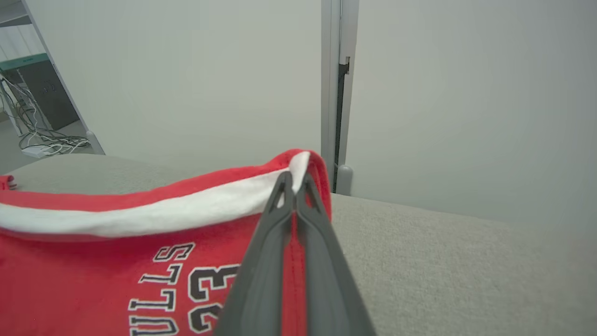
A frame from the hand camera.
I'd like the distance from the camera to point <398, 211>. [meters] Answer: 0.291 m.
What depth does the camera see point <439, 283> at, in meters? Answer: 0.198 m.
For this image, determine the depth of point <299, 131>. [meters] Answer: 0.578 m.
How much distance lies between point <223, 107> and point <532, 143>, point to point, in meters? Answer: 0.696 m.
Pick the nearer of point <444, 244> and point <291, 18>. Answer: Point <444, 244>.
